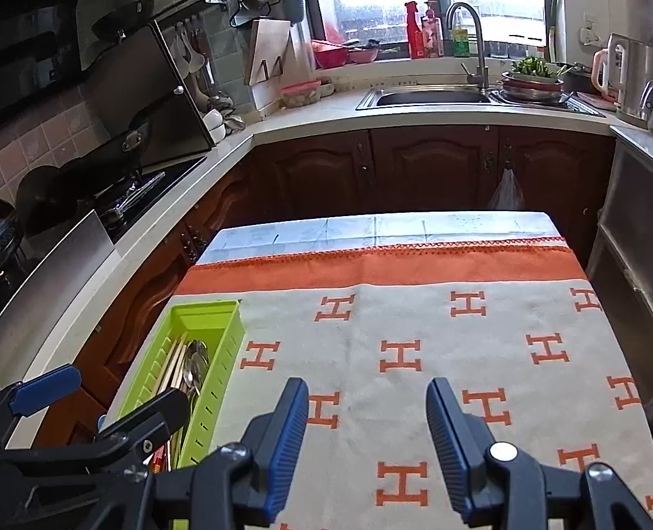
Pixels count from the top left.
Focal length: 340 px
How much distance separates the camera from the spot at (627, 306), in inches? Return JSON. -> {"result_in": 25.2}
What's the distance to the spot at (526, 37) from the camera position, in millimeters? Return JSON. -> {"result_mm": 1023}
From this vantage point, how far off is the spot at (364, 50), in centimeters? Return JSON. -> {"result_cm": 122.2}
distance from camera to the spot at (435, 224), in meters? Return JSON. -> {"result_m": 0.569}
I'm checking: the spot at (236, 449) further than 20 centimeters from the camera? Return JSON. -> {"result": false}
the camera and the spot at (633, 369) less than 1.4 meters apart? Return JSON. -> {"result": true}
